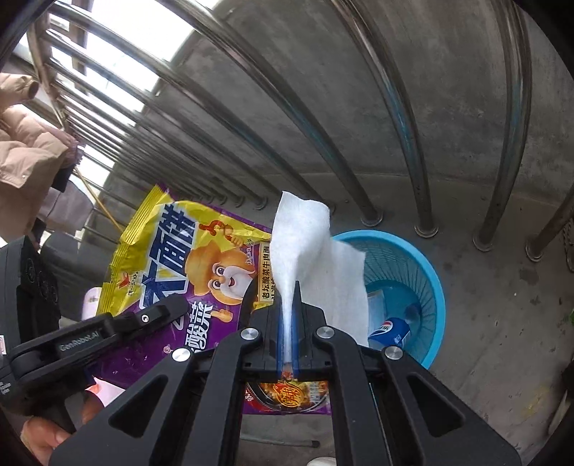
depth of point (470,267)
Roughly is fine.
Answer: approximately 346 millimeters
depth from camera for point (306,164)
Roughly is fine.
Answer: approximately 710 millimeters
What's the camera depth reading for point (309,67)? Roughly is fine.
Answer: approximately 334 millimeters
